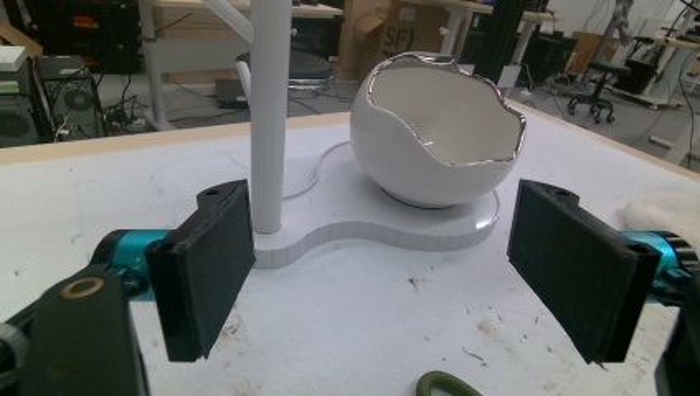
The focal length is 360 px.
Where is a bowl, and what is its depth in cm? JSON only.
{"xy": [438, 129], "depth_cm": 34.0}
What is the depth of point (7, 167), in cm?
27.9
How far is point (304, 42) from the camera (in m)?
2.983
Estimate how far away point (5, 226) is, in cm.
22.8
